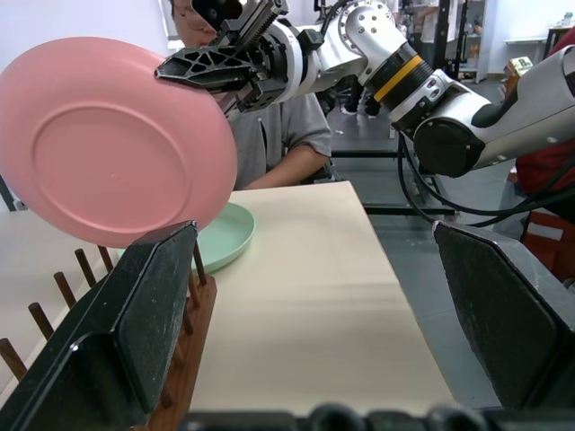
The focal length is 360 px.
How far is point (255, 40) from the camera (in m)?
0.28
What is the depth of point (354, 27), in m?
0.32
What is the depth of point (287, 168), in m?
0.97
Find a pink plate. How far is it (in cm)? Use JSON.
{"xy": [117, 153], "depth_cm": 24.2}
